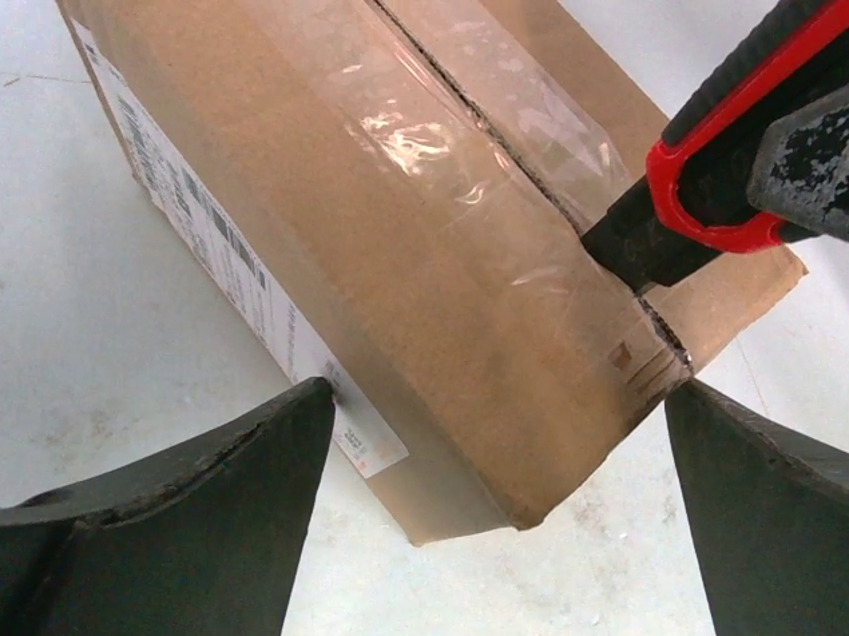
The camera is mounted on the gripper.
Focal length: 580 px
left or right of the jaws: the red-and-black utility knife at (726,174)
right

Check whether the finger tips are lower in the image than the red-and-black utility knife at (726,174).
yes

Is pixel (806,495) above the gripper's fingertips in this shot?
no

